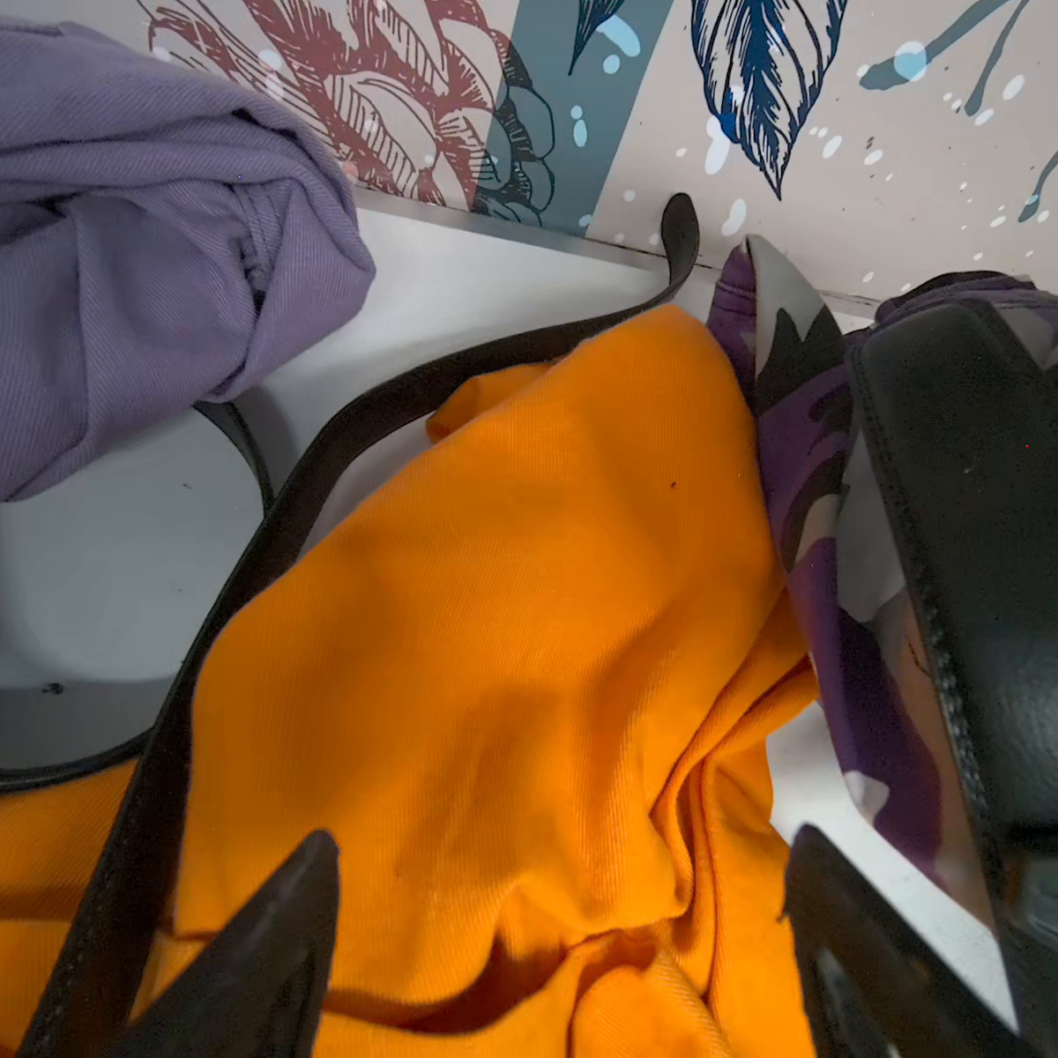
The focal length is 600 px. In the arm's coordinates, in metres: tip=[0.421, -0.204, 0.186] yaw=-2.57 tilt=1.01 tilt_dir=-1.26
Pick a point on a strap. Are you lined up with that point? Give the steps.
Strap: pixel (78, 1016)
Spot straight below the gripper: (445, 856)
Error right in the picture ≈ -0.079 m
Error up in the picture ≈ -0.030 m
Picture right, in the arm's axes = (cos(yaw), sin(yaw)) = (cos(-2.57), sin(-2.57)) = (-0.841, -0.541)
Picture up, in the arm's axes = (-sin(yaw), cos(yaw)) = (0.541, -0.841)
Move = error right × picture right + error up × picture up = -0.079 × (-0.841, -0.541) + (-0.030) × (0.541, -0.841) = (0.050, 0.068) m
New position = tip + move = (0.421, -0.204) + (0.050, 0.068) = (0.471, -0.136) m
Length of the move = √(0.050² + 0.068²) = 0.084 m
Lined up (within 0.02 m)? 0.084 ≥ 0.02, so no
